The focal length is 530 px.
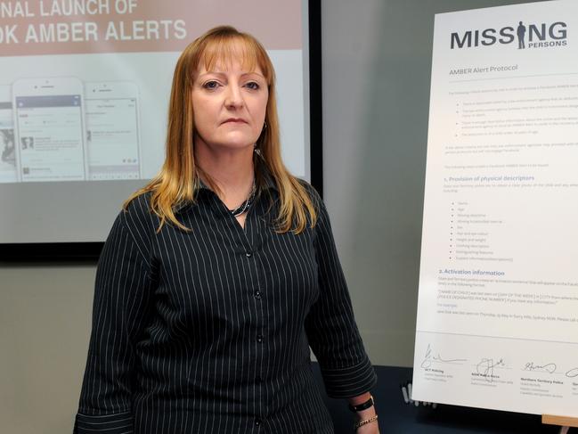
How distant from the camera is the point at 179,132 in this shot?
3.48ft

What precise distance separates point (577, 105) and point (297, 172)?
85cm

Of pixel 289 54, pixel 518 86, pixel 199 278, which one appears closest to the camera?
pixel 199 278

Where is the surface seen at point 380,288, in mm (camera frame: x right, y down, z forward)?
(314, 244, 1814)

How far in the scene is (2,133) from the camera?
1.79 metres

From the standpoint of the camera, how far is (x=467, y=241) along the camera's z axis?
128cm

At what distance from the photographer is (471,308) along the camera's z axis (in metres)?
1.27

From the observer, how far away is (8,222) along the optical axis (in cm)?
183

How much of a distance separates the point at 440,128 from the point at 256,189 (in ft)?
1.70

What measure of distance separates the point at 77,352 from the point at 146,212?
111 centimetres

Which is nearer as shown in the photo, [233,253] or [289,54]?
[233,253]

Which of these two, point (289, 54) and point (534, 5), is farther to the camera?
point (289, 54)

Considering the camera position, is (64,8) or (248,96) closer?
(248,96)

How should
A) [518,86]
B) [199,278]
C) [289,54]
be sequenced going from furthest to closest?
[289,54] → [518,86] → [199,278]

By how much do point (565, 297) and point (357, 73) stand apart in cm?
94

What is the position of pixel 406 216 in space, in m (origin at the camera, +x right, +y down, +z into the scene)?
(0.40, 0.00, 1.78)

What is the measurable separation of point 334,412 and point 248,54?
93cm

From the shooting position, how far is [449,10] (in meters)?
1.69

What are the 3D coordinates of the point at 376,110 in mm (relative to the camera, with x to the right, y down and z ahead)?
(289, -351, 1754)

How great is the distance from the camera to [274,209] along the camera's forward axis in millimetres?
1121

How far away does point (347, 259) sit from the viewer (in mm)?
1819

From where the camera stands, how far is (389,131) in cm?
176

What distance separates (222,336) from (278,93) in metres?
0.98
